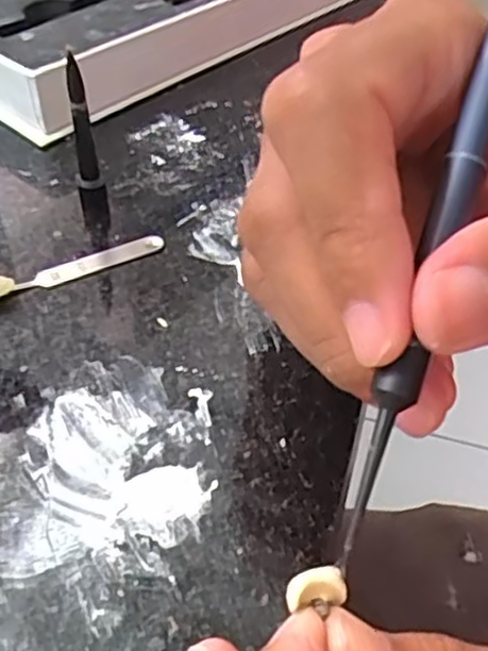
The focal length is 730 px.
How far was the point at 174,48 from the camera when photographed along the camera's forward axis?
11.19 inches

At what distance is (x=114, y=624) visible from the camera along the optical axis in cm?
14.4

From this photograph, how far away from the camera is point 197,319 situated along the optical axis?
204 millimetres

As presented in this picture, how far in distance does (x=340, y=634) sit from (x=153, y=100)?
22.4cm

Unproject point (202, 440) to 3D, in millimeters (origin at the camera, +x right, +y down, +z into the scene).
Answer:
(-10, 28, 176)

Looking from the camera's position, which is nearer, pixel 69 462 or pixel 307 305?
pixel 307 305

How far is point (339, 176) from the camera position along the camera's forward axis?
0.12 metres

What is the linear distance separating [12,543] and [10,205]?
119 millimetres

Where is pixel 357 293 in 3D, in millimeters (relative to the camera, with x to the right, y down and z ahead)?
(19, -5, 122)

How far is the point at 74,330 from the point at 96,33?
126 millimetres

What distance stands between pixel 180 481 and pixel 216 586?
0.089 ft

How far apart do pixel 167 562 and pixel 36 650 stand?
0.03 m

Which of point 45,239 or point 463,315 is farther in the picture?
point 45,239

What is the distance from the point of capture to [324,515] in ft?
0.53

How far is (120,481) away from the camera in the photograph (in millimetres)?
167

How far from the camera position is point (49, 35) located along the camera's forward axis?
0.27 m

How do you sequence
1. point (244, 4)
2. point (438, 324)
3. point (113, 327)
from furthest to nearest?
point (244, 4), point (113, 327), point (438, 324)

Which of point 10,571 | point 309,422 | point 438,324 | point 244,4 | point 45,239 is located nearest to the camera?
point 438,324

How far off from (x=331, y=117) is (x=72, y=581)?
105mm

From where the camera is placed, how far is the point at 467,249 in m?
0.12

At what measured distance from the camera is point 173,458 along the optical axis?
6.78 inches

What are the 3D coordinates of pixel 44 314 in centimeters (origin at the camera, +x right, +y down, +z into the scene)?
(-5.5, -0.3, 20.3)

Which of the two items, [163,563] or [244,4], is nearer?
[163,563]
